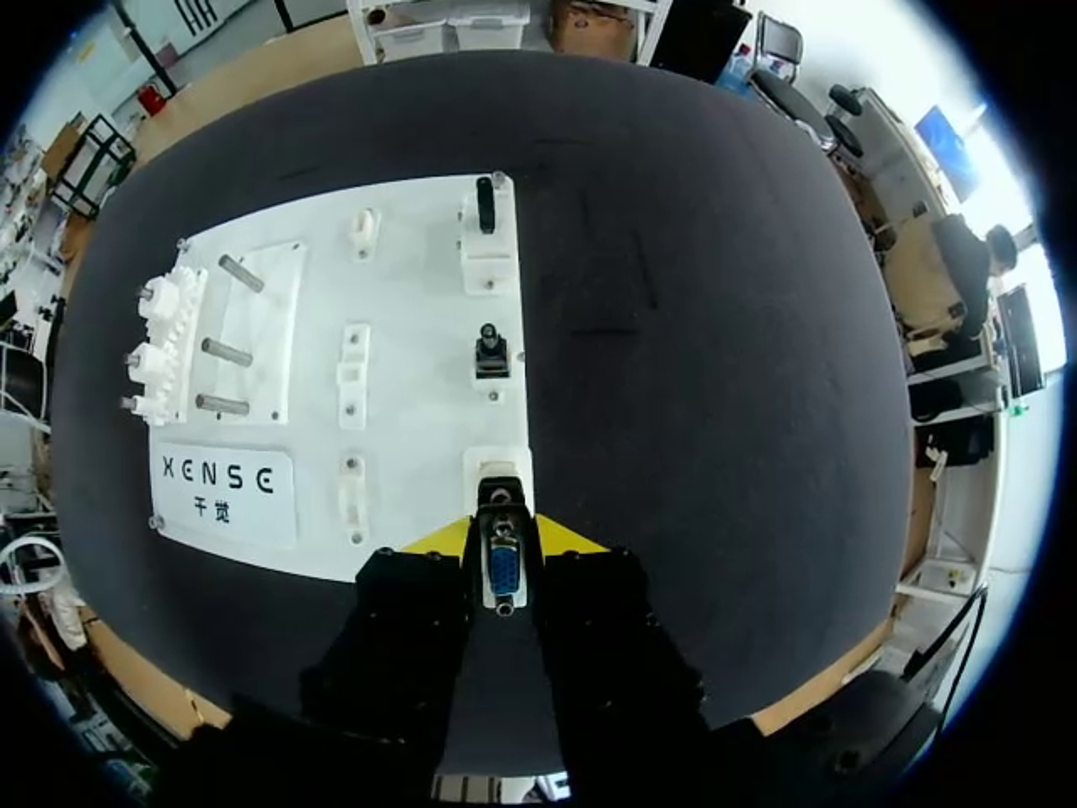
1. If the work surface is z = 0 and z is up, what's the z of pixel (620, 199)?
Approximately 0.000 metres.
